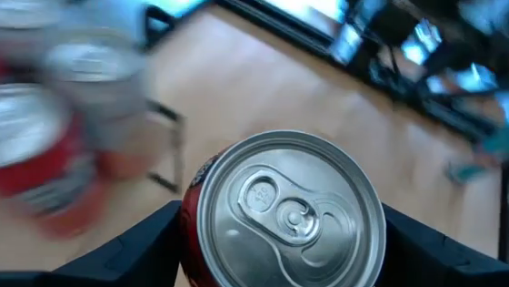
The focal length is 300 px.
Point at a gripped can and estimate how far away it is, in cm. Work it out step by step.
Location: (282, 216)
Edge pixels: (180, 226), (384, 226)
Apparent size = 384 - 180 = 204 px
True size: about 5.9 cm
Depth = focal length * true size / apparent size = 300 * 5.9 / 204 = 8.7 cm
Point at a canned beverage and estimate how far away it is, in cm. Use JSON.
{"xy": [94, 62], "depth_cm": 18.7}
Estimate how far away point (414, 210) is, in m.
0.50
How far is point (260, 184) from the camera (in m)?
0.09
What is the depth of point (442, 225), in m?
0.49
